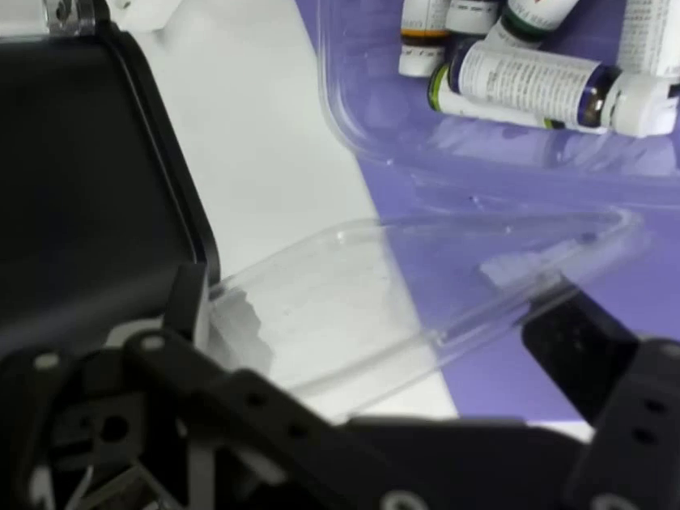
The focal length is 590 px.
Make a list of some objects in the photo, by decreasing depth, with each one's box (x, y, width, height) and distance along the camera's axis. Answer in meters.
small white labeled bottle: [428, 64, 179, 70], 0.297 m
small white labeled bottle: [448, 41, 225, 97], 0.236 m

